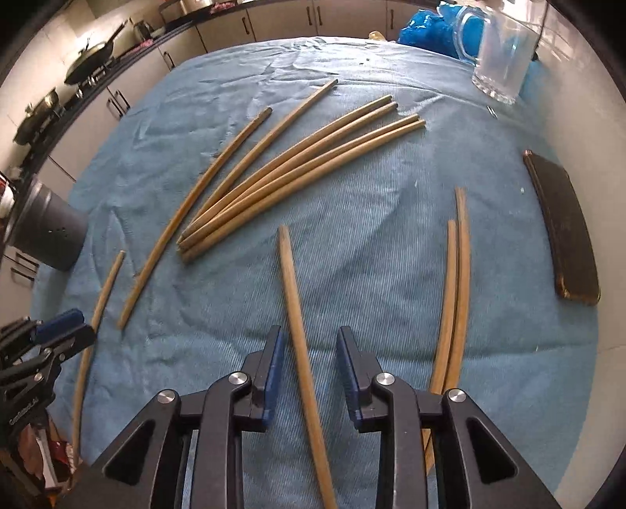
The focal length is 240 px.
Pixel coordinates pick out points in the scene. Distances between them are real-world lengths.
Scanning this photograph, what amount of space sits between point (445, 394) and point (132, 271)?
220 mm

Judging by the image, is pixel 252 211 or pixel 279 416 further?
pixel 252 211

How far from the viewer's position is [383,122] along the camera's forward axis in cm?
18.3

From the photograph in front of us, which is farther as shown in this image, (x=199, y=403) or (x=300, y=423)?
(x=300, y=423)

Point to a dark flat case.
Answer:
(563,227)

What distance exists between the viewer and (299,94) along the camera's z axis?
0.212m

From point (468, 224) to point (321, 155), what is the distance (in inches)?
4.75

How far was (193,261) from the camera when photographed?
0.511ft

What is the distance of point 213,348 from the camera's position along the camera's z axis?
5.26 inches

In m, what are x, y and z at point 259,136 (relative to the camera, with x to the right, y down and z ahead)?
(-0.044, -0.123, 0.192)

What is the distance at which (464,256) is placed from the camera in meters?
0.131

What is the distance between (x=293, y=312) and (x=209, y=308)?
5.5 centimetres

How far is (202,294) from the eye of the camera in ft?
0.481

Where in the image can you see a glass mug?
[504, 58]

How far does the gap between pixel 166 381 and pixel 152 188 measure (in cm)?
17.6

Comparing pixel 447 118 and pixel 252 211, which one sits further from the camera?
pixel 447 118

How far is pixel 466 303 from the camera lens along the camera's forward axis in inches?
4.81

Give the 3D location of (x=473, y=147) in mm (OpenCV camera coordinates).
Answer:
(157, -118, 167)

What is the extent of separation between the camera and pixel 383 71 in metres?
0.222
